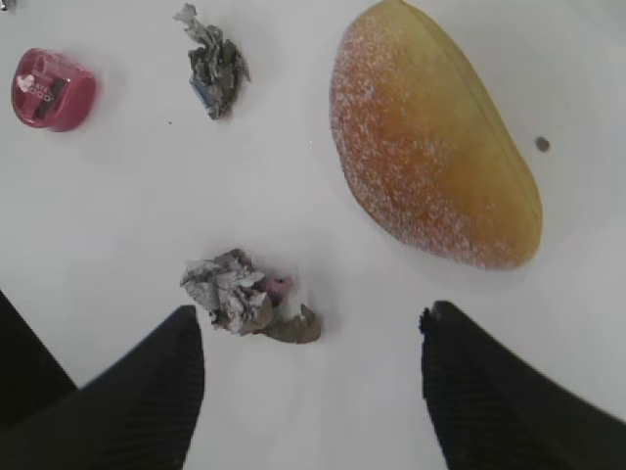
the crumpled paper ball at (235,291) fingertip range	11.5 centimeters
the bread at (435,138) horizontal side vs hand	right
the bread at (435,138) height off gripper centerline, wrist view	2.8 centimeters up
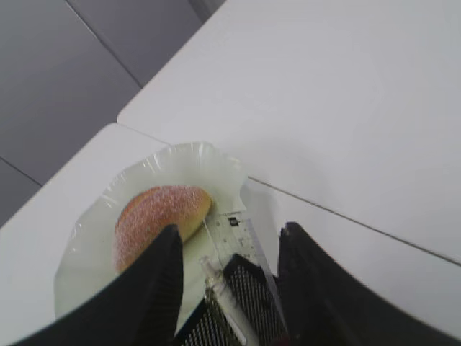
the pen at (220,285) fingertip range	8.3 centimeters
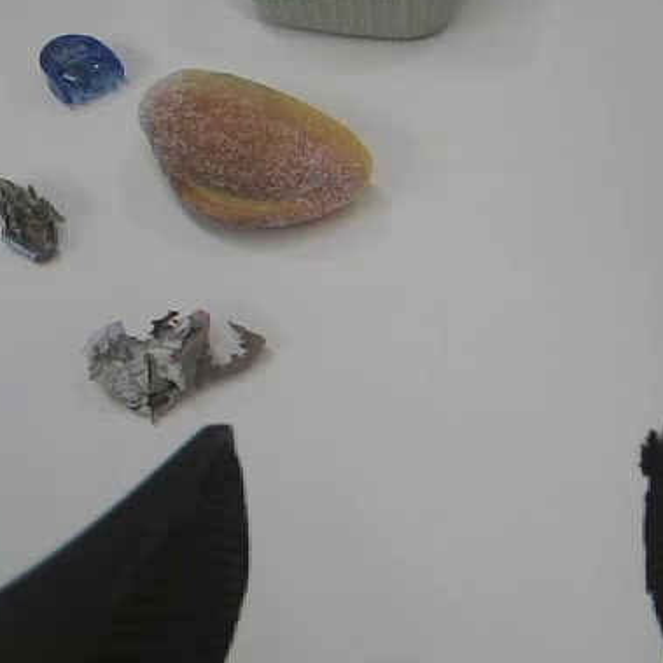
the bread at (256,146) fingertip range	28.6 centimeters
